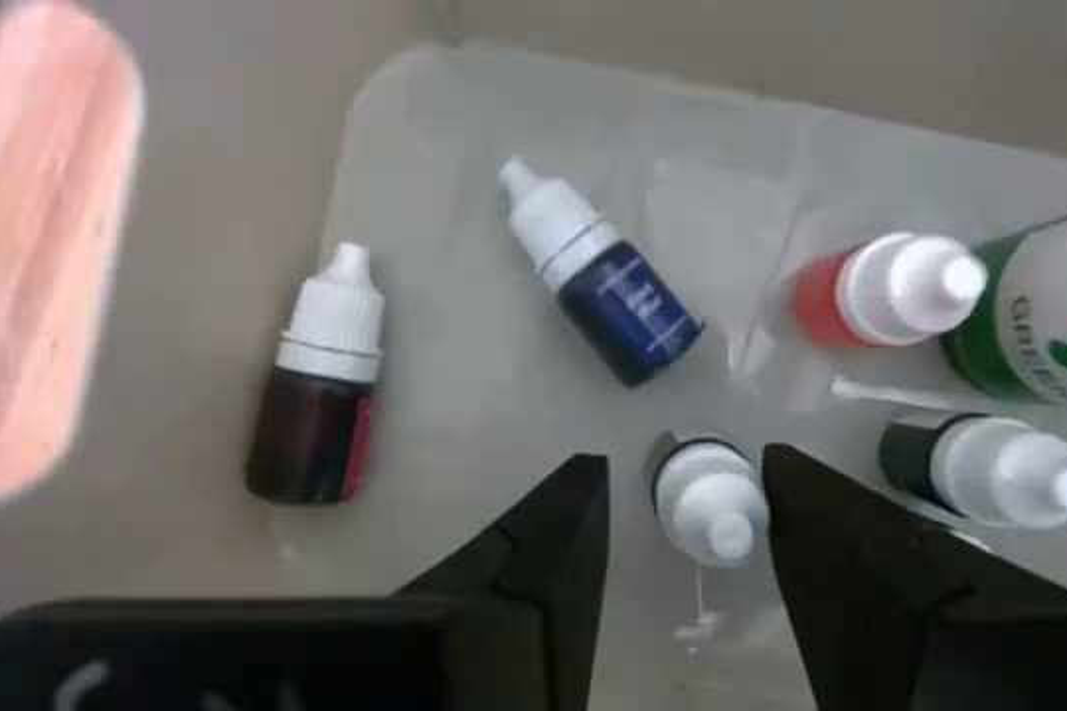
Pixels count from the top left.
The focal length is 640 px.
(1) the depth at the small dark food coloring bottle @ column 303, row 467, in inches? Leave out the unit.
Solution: 4.5
